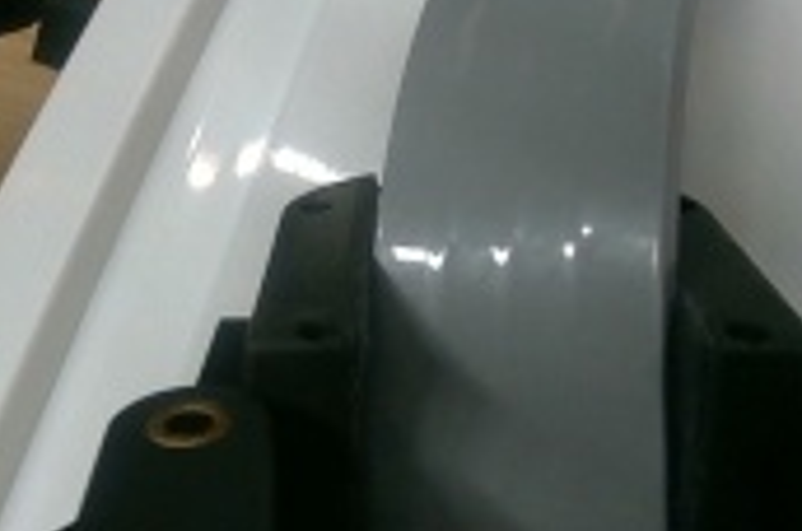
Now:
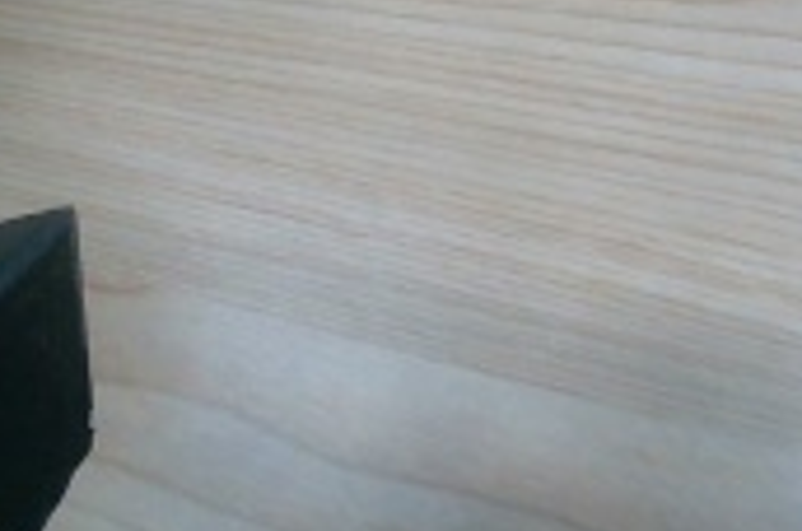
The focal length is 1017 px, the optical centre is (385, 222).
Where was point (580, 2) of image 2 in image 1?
out of view
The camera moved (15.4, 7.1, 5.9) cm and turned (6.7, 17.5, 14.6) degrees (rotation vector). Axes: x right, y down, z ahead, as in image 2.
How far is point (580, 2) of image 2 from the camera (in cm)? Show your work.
In image 1: out of view, so can't triangulate
Depth ≈ 19.4 cm
